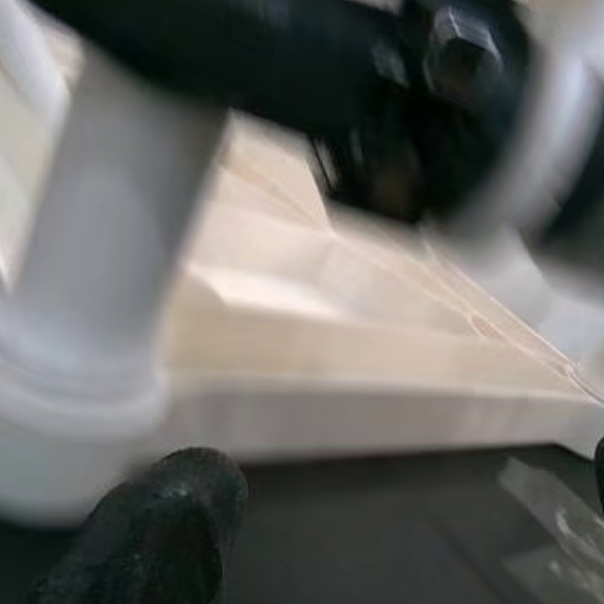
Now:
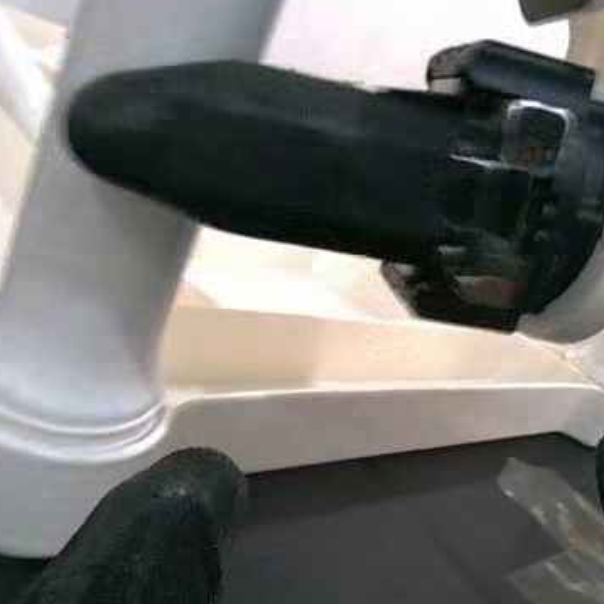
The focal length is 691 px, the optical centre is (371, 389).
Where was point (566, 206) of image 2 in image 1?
moved
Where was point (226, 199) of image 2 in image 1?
moved
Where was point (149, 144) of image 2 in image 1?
moved
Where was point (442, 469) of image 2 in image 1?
[437, 469]
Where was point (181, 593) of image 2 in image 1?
on the gripper
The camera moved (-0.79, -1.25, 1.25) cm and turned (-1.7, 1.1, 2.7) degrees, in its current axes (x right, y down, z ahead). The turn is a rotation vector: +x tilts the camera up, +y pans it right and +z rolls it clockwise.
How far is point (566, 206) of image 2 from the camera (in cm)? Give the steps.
Match in image 1: it moved, so can't triangulate
Depth ≈ 12.9 cm
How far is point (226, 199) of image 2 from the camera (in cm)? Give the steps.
Match in image 1: it moved, so can't triangulate
Depth ≈ 11.5 cm
